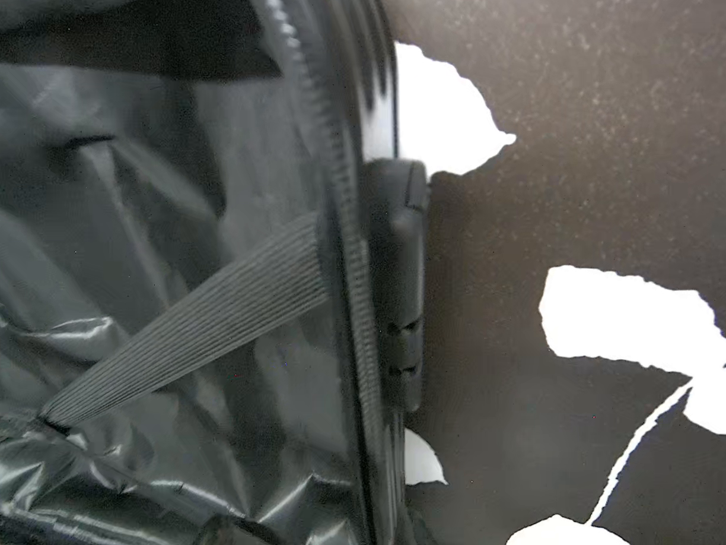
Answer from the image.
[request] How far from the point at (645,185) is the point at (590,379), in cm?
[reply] 9.6
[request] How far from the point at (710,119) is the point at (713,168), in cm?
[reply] 1.7
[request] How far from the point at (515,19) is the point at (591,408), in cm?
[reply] 18.3
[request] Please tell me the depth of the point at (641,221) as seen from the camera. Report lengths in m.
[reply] 0.184
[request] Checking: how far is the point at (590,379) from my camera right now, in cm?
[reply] 22.4
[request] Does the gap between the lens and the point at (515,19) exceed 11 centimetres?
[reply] Yes
